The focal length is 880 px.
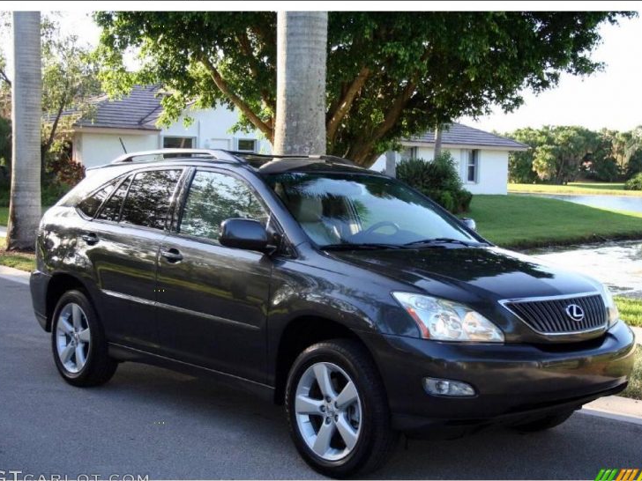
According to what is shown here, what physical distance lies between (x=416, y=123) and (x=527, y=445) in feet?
41.3

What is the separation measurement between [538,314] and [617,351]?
0.64 meters

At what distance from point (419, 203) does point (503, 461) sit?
2.01 meters

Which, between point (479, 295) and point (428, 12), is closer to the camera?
point (479, 295)

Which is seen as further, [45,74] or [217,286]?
[45,74]

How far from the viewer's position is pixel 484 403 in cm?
453

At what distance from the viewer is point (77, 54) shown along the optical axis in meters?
29.0

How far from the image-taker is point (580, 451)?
5.57 m

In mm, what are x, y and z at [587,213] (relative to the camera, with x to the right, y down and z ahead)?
(9886, -997, 32399)

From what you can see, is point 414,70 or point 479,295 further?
point 414,70

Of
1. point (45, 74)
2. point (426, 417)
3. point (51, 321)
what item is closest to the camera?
point (426, 417)

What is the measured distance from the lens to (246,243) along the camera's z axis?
17.5 feet

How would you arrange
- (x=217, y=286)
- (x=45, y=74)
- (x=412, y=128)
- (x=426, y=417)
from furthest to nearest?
(x=45, y=74) > (x=412, y=128) > (x=217, y=286) > (x=426, y=417)

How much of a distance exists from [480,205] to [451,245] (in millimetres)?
27171

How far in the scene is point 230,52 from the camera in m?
15.9

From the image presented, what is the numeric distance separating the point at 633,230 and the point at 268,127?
46.3ft

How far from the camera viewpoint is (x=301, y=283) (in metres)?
5.19

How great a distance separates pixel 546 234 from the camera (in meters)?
22.9

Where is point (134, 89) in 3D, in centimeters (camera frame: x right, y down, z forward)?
(-740, -600, 3493)

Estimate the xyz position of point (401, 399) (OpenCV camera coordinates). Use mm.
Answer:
(425, 838, 4608)

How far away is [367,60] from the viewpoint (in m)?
14.5

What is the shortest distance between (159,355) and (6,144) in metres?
27.1

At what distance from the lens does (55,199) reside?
29.4 metres
